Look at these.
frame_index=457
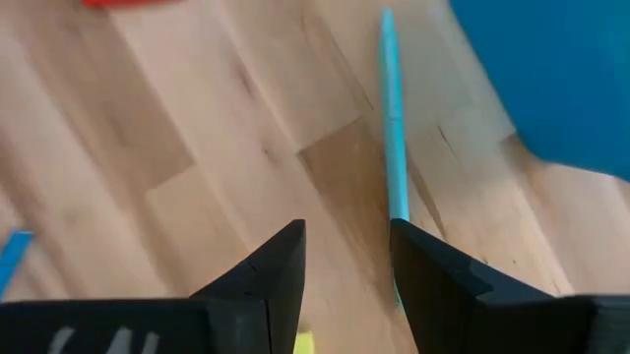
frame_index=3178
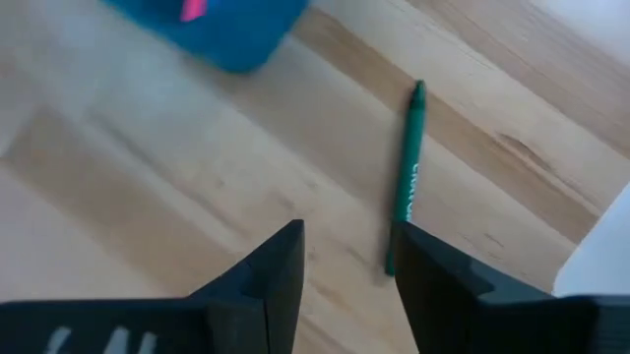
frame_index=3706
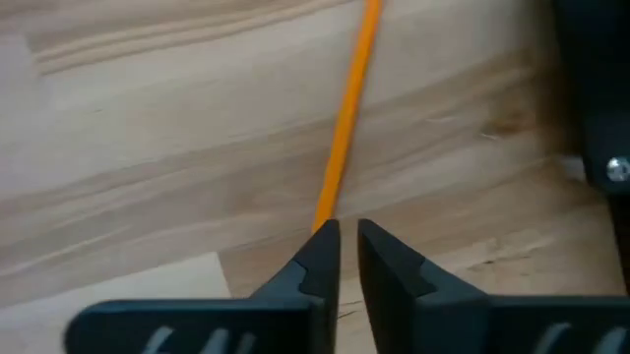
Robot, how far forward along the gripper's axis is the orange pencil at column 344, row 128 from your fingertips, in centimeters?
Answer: About 6.1 cm.
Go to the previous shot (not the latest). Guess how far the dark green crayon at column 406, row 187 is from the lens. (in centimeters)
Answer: About 14.4 cm.
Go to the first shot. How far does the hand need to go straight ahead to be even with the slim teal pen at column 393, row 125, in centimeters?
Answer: About 4.9 cm.
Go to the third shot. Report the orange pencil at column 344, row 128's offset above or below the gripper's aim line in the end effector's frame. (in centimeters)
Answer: 2.3 cm up.
